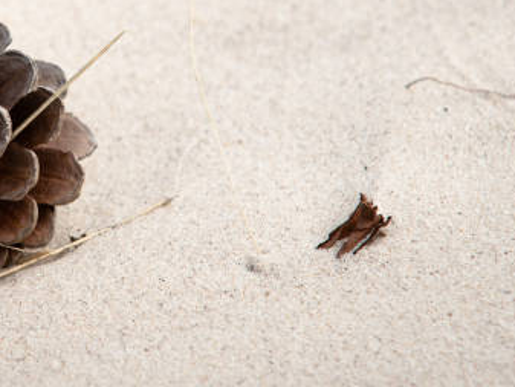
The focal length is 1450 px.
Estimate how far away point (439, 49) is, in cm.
37.1
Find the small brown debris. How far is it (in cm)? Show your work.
Position in the image: (358, 228)
Edge pixels: (317, 247), (376, 211)
Span in pixels = √((376 - 317)² + (247 - 211)²) = 69 px
Actual span ≈ 1.5 cm
Distance from the camera = focal length × actual span / span in pixels = 1450 × 1.5 / 69 = 31.5 cm
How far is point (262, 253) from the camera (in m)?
0.310
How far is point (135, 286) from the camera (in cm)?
30.4
